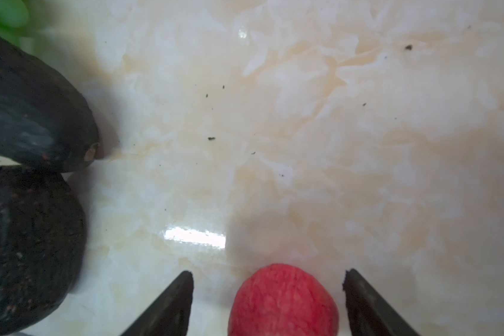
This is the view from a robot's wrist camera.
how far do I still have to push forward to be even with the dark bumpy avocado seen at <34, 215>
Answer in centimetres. 2.5
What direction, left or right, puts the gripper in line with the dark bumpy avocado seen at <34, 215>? left
